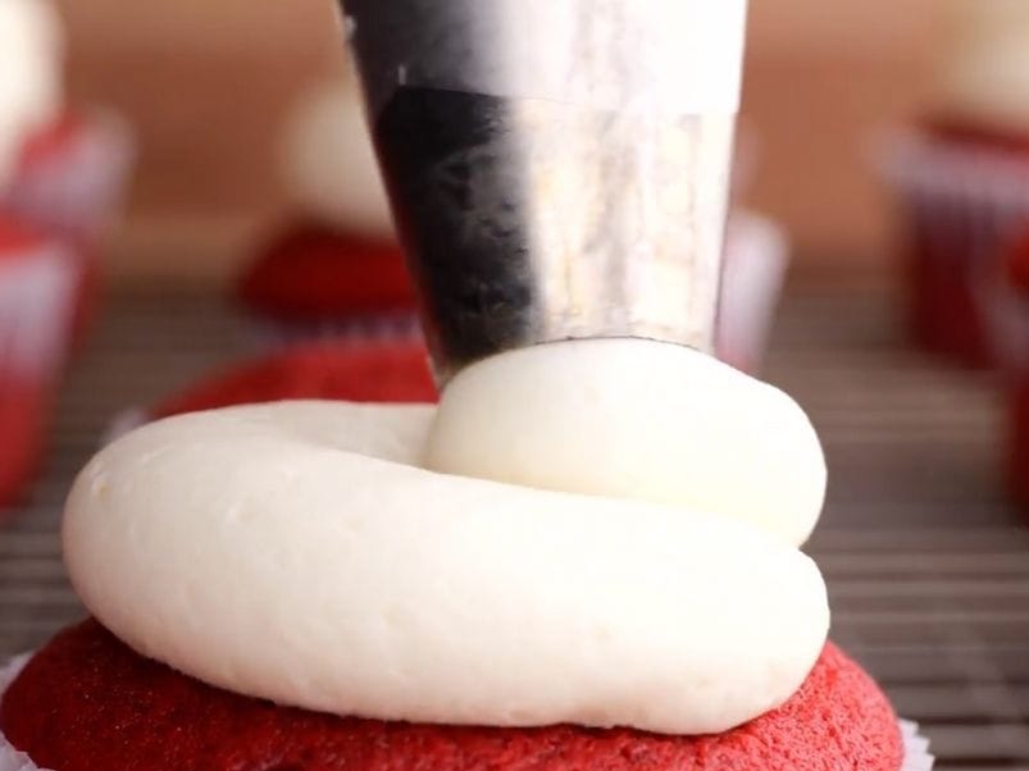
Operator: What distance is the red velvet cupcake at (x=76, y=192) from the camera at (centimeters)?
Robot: About 52.2 centimeters.
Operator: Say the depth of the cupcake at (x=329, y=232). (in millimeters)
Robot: Close to 477 millimeters.
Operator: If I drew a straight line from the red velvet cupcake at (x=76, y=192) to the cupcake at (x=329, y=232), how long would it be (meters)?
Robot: About 0.064 meters, straight-line.
